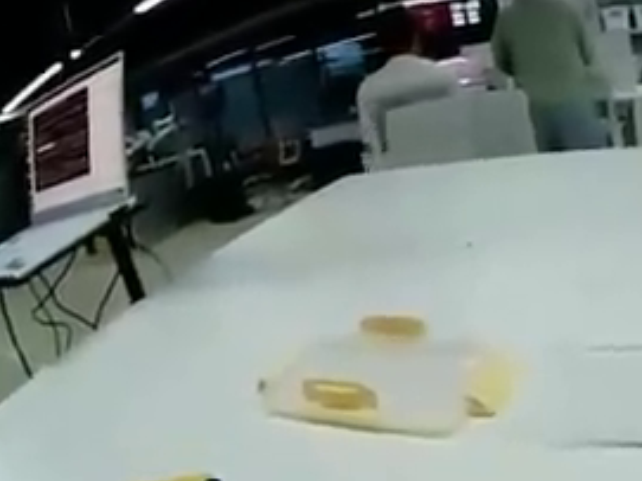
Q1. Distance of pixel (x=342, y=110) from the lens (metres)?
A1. approximately 5.655 metres

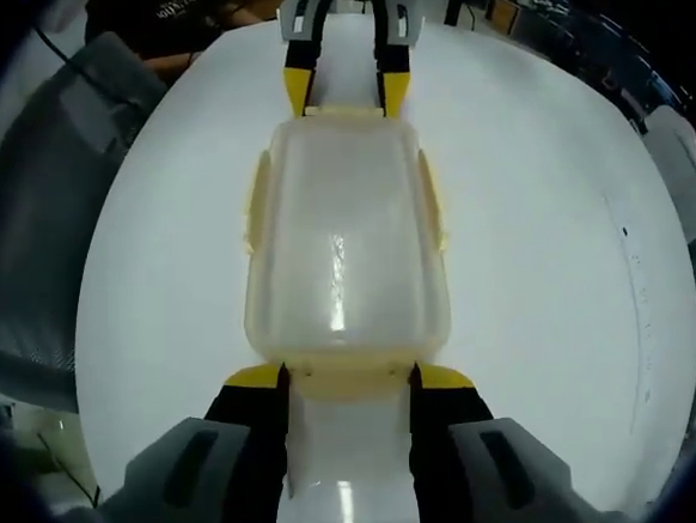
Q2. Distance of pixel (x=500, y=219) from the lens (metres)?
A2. approximately 0.161 metres

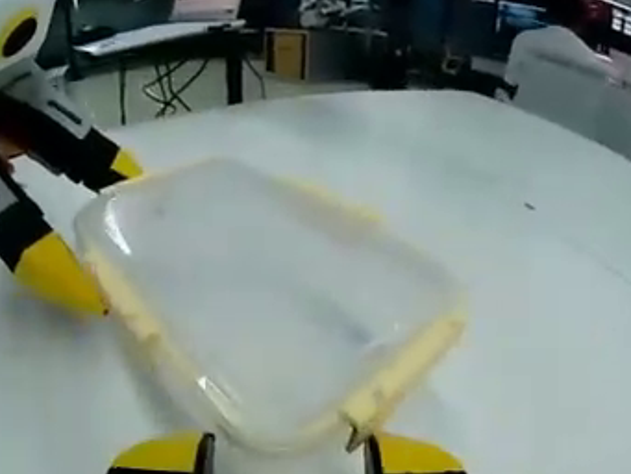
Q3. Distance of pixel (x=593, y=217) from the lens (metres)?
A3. approximately 0.388 metres

